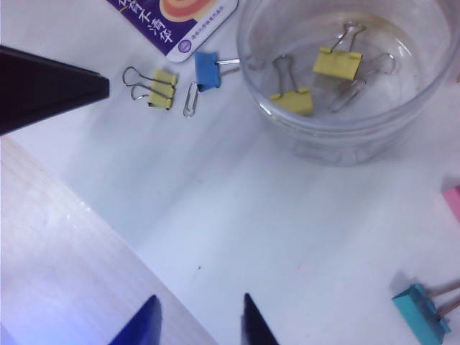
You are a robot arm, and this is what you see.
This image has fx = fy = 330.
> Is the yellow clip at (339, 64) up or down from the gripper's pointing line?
up
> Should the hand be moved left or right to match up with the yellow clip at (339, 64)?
right
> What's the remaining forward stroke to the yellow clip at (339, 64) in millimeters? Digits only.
142
